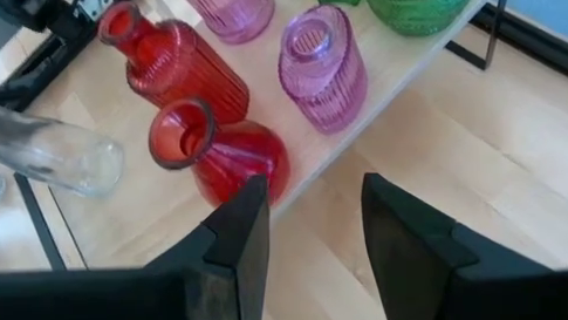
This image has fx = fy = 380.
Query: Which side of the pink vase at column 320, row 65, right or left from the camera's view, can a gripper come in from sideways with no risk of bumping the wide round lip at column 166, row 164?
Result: right
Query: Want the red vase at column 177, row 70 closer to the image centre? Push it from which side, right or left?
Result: left
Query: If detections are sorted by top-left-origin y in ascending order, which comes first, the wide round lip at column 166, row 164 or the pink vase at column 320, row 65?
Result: the pink vase
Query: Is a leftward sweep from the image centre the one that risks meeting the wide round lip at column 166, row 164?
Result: yes
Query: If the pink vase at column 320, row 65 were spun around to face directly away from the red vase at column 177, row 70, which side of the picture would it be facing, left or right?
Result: right
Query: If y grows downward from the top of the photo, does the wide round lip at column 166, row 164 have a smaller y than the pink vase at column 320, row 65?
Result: no
